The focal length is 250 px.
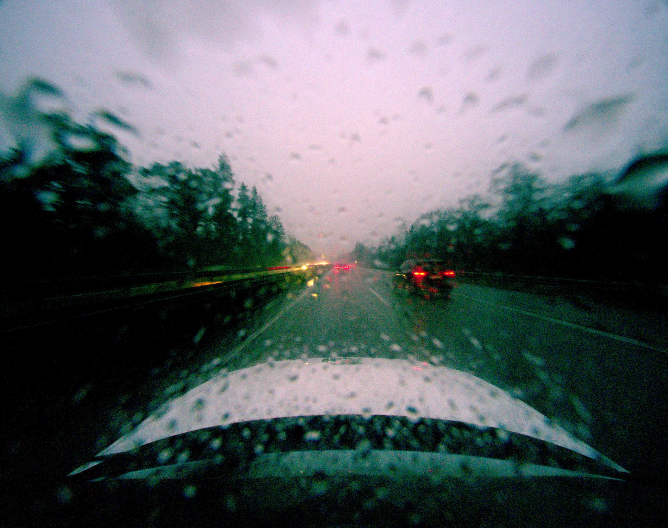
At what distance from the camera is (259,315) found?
292 inches

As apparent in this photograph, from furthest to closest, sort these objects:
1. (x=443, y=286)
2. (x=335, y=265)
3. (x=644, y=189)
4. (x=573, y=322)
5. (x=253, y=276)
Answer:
(x=335, y=265)
(x=644, y=189)
(x=253, y=276)
(x=443, y=286)
(x=573, y=322)

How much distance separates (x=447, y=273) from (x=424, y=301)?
1.32 m

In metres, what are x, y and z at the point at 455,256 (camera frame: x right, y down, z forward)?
(4.27, -0.21, 9.16)

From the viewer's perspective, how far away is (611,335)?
508 centimetres

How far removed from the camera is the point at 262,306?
29.3 ft

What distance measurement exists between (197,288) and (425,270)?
300 inches

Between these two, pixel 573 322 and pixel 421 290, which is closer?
pixel 573 322

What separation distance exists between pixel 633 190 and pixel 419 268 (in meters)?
17.9

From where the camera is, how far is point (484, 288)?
23.9 ft

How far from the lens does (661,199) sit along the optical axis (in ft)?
54.4

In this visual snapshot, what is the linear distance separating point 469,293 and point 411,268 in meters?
2.24

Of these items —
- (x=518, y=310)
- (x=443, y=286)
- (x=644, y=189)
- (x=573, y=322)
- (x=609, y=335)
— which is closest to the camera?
(x=609, y=335)

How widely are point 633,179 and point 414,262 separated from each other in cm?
1835

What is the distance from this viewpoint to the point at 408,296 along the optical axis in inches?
370

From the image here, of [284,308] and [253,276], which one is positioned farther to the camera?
[253,276]

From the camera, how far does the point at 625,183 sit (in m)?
16.5

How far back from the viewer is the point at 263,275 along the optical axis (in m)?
13.3

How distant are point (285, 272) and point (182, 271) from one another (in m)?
12.4

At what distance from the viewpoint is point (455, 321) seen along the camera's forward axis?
903 centimetres

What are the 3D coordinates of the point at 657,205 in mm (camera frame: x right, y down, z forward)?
(19922, -3495, 15635)

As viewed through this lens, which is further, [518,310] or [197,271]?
[518,310]

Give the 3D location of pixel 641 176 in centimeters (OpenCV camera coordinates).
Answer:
(1912, -534, 1580)
